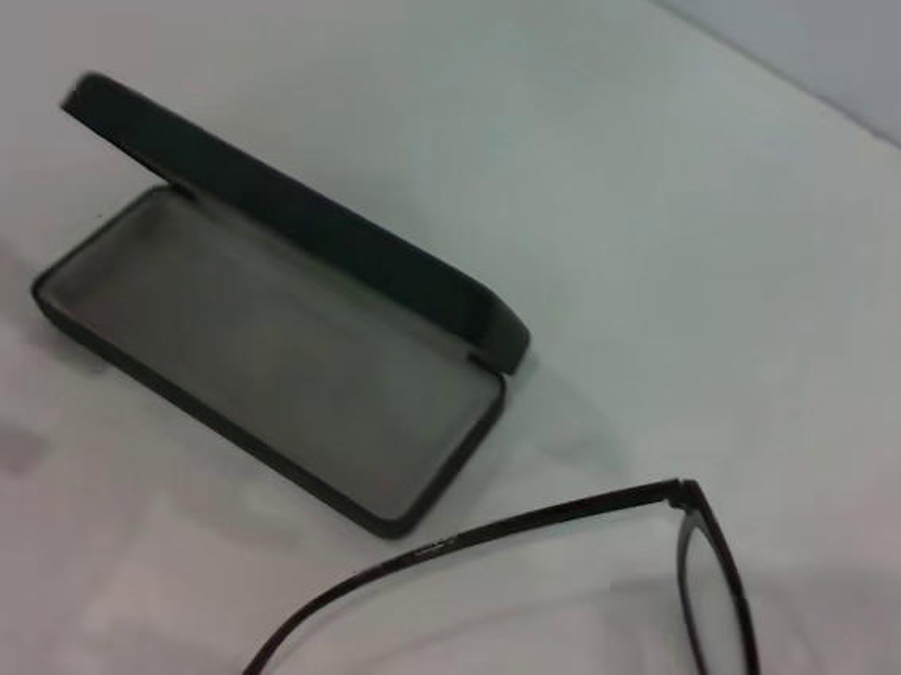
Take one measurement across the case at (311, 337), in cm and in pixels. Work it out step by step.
Physical size ≈ 15.7 cm
Opposite edges: (117, 217), (479, 441)
Size in pixels = √((479 - 117)² + (441 - 217)²) = 426 px
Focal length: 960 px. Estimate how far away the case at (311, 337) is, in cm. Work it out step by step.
Depth = focal length × physical size / size in pixels = 960 × 15.7 / 426 = 35.4 cm
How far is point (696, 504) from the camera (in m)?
0.31
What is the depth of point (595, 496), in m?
0.31
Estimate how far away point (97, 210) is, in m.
0.35
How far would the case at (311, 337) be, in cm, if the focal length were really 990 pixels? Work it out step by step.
Depth = focal length × physical size / size in pixels = 990 × 15.7 / 426 = 36.5 cm
